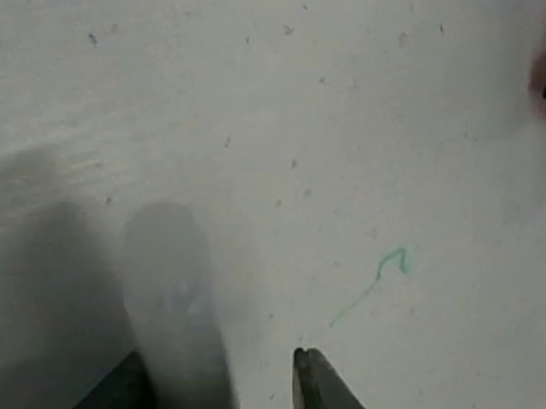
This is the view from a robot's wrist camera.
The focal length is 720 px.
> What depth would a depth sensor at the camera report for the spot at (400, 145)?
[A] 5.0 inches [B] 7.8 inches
B
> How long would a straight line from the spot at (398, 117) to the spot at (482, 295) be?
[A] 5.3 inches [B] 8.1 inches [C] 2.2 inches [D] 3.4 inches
D
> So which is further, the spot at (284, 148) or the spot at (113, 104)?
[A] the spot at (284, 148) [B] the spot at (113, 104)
A
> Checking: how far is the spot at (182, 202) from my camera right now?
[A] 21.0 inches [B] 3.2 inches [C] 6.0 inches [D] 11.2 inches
C
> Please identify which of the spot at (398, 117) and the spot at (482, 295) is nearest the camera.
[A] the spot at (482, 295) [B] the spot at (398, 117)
B
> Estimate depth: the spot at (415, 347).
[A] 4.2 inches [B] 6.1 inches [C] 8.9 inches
C
